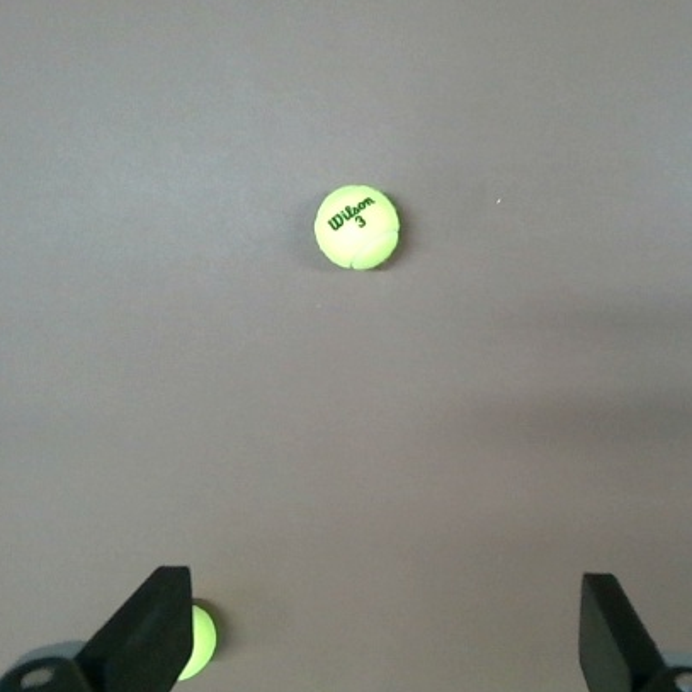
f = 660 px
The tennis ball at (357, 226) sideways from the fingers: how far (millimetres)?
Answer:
46 mm left
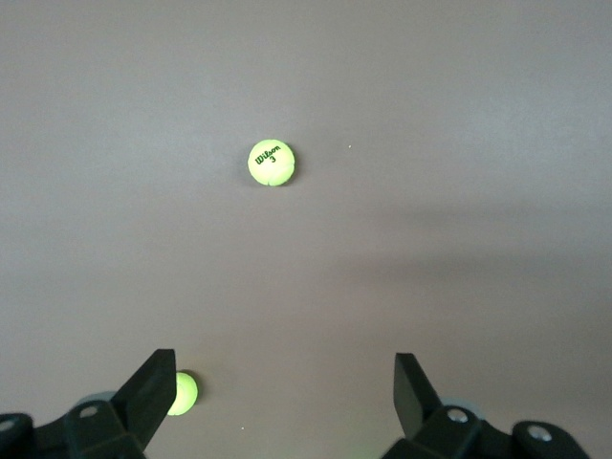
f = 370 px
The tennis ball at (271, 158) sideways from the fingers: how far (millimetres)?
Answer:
44 mm left
